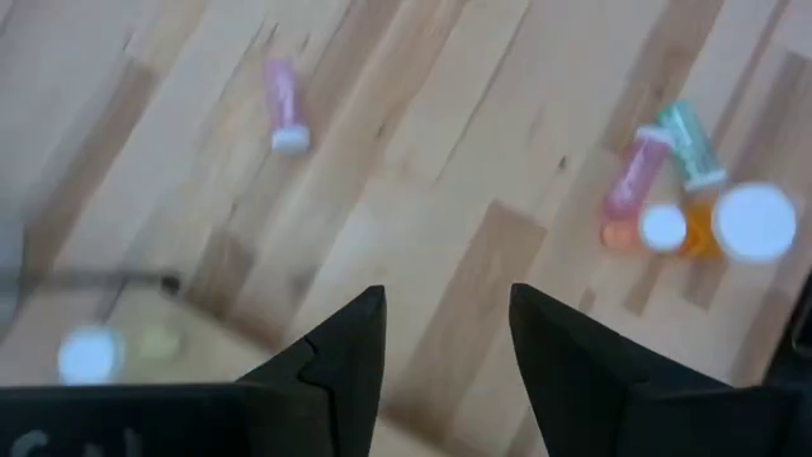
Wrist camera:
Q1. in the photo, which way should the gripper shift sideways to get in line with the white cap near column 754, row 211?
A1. Right

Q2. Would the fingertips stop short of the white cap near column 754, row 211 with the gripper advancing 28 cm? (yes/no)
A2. No

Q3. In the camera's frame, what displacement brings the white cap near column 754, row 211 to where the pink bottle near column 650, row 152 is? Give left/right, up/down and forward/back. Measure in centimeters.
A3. 3.0 cm to the left, 4.4 cm up and 5.3 cm forward

